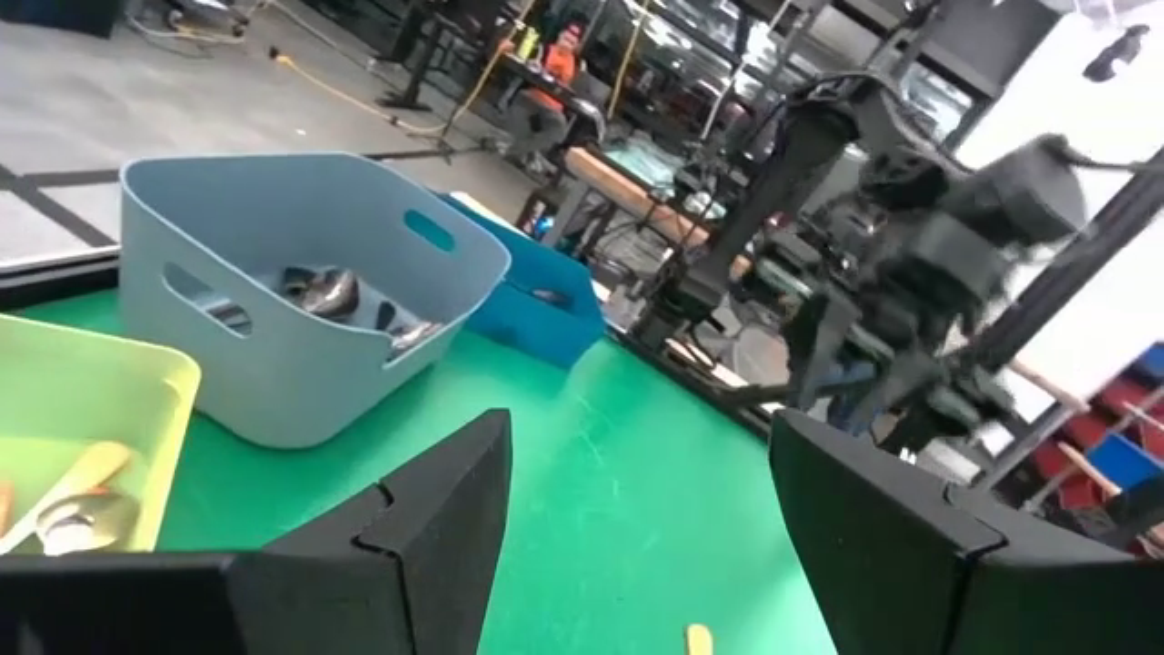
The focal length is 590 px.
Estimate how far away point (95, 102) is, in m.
2.166
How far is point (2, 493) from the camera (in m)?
0.266
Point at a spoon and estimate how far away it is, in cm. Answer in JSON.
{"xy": [86, 521], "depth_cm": 26.9}
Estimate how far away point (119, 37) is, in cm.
270.5
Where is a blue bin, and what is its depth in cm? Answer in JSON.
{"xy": [231, 219], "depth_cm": 43.3}
